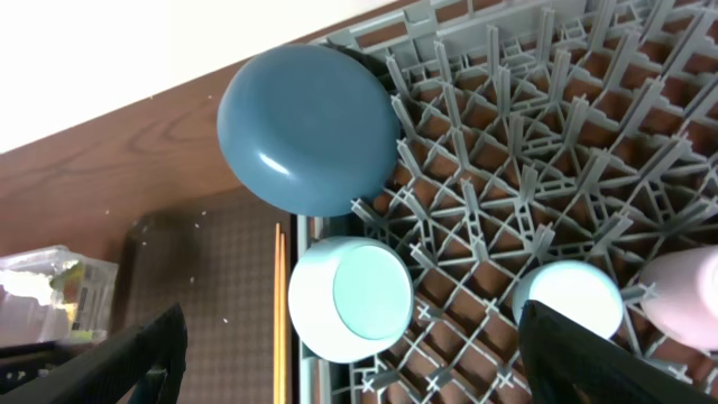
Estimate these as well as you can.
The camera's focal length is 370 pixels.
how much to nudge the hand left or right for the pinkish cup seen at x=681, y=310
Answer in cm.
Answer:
right 22.2 cm
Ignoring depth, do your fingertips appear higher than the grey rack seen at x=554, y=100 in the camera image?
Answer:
no
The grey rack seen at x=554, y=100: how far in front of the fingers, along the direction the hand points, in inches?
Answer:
roughly 12.8 in
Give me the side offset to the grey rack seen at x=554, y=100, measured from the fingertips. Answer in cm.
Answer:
right 21.1 cm
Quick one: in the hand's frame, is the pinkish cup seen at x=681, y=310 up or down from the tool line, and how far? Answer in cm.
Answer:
down 10.0 cm
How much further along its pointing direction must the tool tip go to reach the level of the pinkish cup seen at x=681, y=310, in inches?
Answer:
roughly 4.8 in
